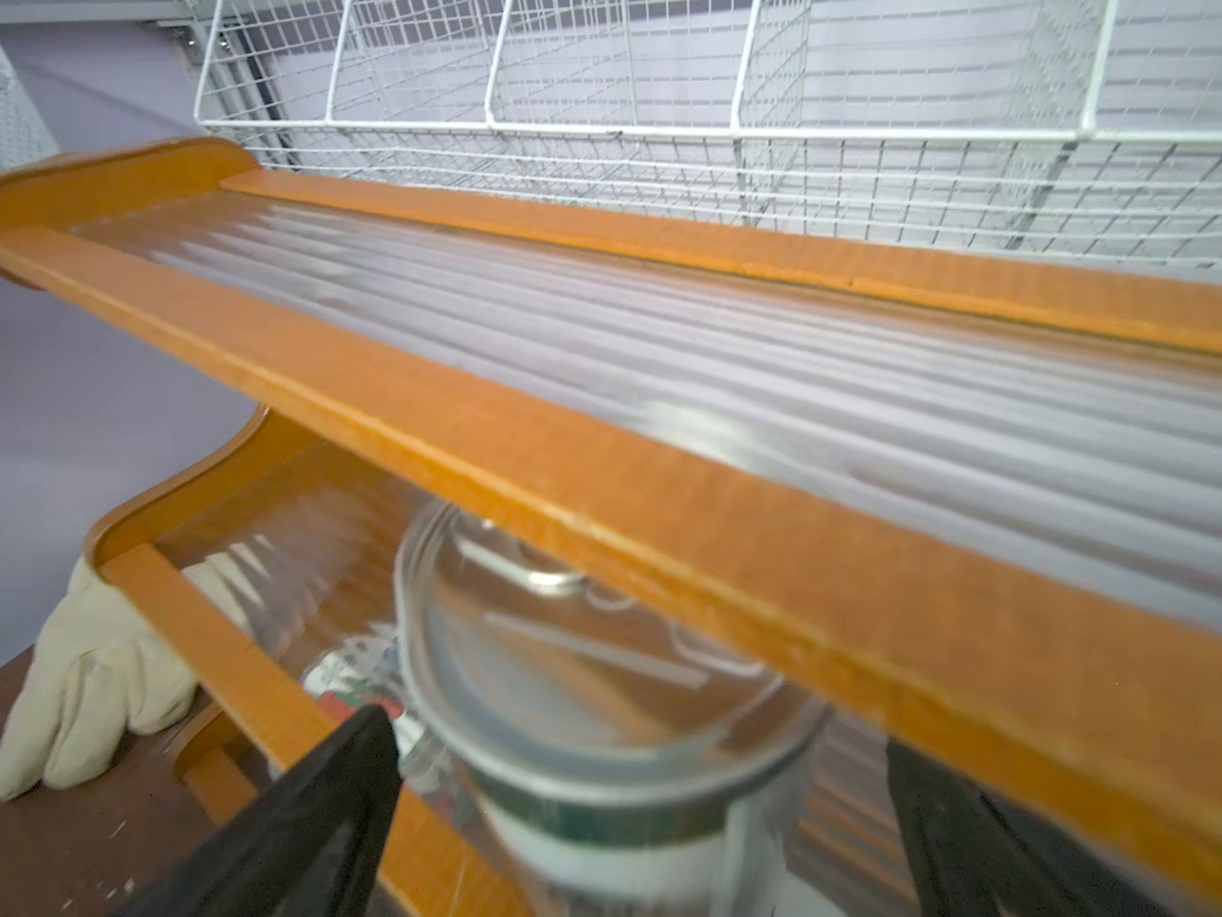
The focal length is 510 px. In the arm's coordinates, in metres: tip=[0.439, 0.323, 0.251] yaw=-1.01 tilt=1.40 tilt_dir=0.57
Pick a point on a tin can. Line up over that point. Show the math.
Tin can: pixel (629, 743)
Spot straight below the gripper: (639, 738)
Offset right in the image ≈ 0.001 m
Offset up in the image ≈ -0.017 m
Image right, in the arm's axes = (cos(yaw), sin(yaw)) = (cos(-1.01), sin(-1.01)) = (0.532, -0.847)
Image up, in the arm's axes = (-sin(yaw), cos(yaw)) = (0.847, 0.532)
Move = offset right · image right + offset up · image up = 0.001 · (0.532, -0.847) + (-0.017) · (0.847, 0.532) = (-0.014, -0.010) m
Target = tip + move = (0.439, 0.323) + (-0.014, -0.010) = (0.425, 0.313) m
Distance to move = √((-0.014)² + (-0.010)²) = 0.017 m
Already lined up (within 0.02 m)? 0.017 < 0.02, so yes
